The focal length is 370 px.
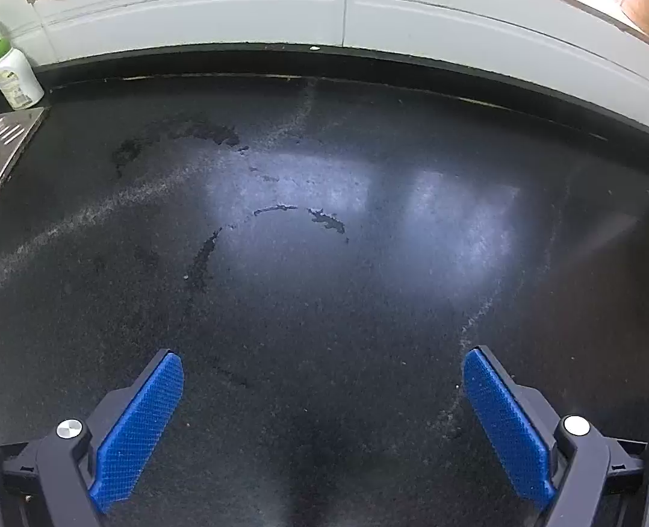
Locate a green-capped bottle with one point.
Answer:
[11,67]

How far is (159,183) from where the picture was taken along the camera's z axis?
345mm

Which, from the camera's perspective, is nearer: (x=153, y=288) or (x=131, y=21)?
(x=153, y=288)

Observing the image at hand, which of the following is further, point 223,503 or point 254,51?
point 254,51

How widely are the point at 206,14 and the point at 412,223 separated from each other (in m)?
0.34

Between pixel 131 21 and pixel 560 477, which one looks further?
pixel 131 21

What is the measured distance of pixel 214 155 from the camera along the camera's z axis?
1.185 feet

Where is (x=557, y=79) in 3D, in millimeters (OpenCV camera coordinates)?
(300, -231, 360)

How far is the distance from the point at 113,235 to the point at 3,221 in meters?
0.19

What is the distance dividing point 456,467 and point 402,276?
0.16 meters

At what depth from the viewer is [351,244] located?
0.32 meters

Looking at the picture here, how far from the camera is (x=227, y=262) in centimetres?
30.9

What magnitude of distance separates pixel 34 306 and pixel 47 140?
0.25 m

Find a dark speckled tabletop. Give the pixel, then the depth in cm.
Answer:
(378, 280), 30.5 cm

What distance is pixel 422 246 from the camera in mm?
319

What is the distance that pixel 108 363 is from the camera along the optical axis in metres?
0.27

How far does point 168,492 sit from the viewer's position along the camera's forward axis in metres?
0.23

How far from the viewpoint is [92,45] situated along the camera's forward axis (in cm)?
38.4

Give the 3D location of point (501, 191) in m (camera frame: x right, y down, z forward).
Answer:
(0.185, -0.073, 0.349)
